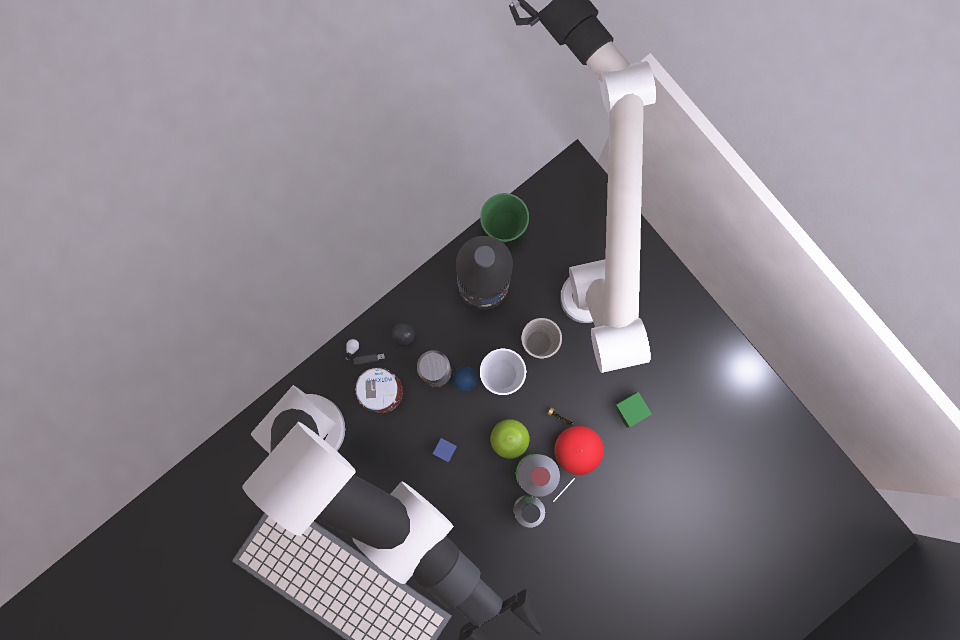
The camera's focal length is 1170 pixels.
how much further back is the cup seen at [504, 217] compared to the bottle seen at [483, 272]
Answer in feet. About 0.9 feet.
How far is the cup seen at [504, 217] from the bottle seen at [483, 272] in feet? About 1.0 feet.
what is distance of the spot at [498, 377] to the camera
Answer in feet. About 6.6 feet.
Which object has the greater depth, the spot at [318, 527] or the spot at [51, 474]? The spot at [51, 474].
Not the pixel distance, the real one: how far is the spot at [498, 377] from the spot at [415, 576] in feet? About 1.8 feet.
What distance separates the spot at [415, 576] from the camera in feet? About 5.0 feet.
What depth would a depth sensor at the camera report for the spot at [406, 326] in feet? About 6.5 feet.
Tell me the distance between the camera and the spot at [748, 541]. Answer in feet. About 6.5 feet.
